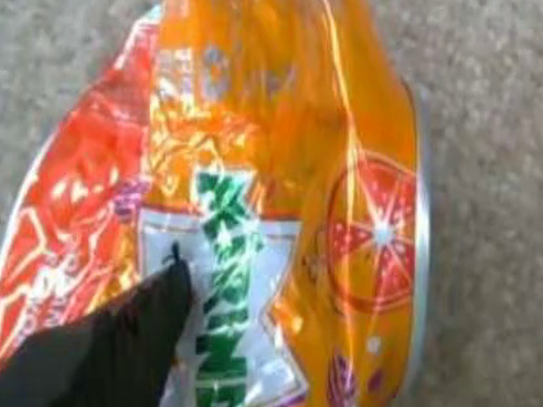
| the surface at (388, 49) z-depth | 160 millimeters |
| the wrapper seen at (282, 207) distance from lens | 115 millimeters |
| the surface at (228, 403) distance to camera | 114 millimeters |
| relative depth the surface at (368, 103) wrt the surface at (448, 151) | -28 millimeters |
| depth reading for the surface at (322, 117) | 118 millimeters |
